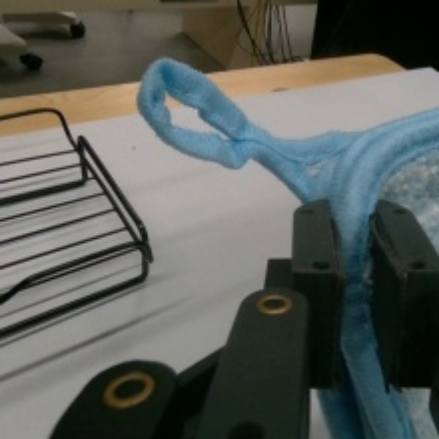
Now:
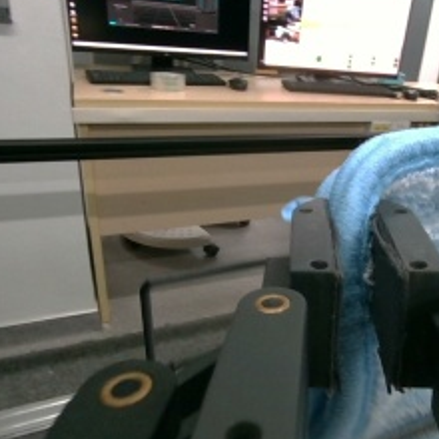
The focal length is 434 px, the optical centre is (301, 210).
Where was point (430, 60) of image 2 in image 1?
out of view
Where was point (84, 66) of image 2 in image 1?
out of view
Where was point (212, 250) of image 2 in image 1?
[33, 61]
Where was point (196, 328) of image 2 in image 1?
hidden
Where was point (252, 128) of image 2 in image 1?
out of view
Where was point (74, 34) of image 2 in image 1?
out of view
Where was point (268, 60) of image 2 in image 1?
out of view
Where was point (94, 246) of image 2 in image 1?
out of view
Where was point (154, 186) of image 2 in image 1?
out of view
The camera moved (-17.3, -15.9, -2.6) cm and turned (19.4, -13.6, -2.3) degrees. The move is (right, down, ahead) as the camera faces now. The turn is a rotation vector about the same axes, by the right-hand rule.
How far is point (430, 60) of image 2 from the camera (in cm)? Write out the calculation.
In image 1: out of view, so can't triangulate
Depth: about 481.1 cm
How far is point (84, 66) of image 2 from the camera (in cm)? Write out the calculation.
In image 1: out of view, so can't triangulate
Depth: about 141.8 cm
